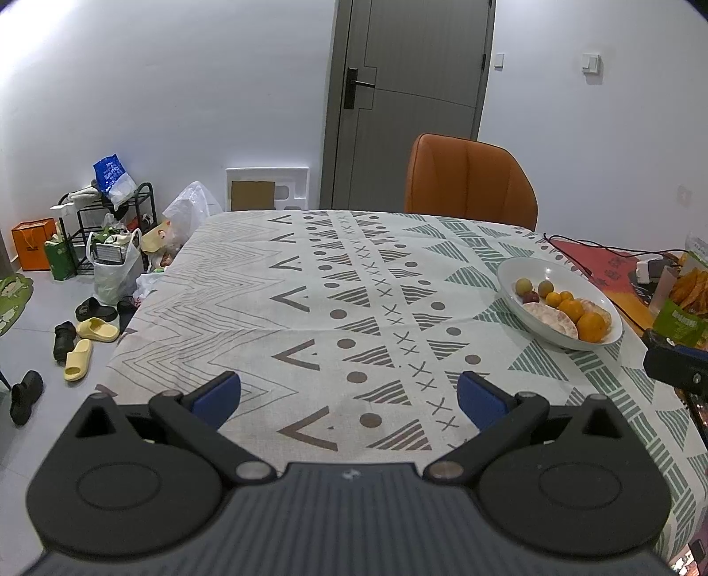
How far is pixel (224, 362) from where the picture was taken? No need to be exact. 29 cm from the camera.
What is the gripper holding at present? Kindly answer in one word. Nothing
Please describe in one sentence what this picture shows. A table covered with a geometric-patterned cloth holds a white bowl of fruit on its right side, with a brown chair and a grey door behind it and shoes and bags on the floor to the left.
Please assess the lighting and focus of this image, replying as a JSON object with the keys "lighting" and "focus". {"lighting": "bright", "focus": "sharp"}
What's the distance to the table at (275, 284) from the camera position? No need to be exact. Close to 40 cm.
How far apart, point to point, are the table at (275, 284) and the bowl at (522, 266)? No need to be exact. Looks like 37 cm.
